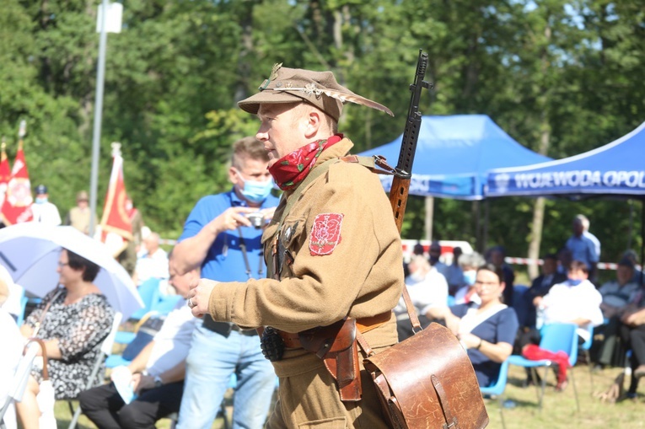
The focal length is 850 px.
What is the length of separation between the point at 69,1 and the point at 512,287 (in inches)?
816

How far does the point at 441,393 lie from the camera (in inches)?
103

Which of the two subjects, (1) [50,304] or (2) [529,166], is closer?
(1) [50,304]

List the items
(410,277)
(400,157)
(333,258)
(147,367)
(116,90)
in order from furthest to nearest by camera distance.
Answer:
(116,90) > (410,277) > (147,367) > (400,157) > (333,258)

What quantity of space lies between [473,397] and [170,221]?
24.9 meters

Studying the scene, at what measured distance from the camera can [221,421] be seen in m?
6.71

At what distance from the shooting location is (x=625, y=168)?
893 centimetres

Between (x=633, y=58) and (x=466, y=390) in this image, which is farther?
(x=633, y=58)

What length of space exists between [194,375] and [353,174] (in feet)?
6.55

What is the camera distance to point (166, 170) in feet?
91.5

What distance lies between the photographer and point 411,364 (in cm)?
260

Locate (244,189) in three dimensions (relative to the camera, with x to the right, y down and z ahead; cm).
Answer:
(-41, -13, 446)

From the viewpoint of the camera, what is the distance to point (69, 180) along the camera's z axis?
2447 cm

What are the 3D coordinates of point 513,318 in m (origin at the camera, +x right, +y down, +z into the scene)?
(1.55, 0.84, 6.88)

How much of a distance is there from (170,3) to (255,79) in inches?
154

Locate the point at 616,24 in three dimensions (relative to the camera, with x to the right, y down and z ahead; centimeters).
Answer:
(688, -446, 1983)

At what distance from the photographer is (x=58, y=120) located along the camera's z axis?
25.8m

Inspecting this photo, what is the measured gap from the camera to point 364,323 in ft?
8.63

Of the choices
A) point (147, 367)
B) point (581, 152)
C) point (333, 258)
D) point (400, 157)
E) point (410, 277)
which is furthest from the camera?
point (581, 152)

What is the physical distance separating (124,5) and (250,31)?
469 cm

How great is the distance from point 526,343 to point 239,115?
16.1 meters

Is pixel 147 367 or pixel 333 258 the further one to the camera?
pixel 147 367

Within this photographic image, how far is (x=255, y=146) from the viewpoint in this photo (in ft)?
14.5
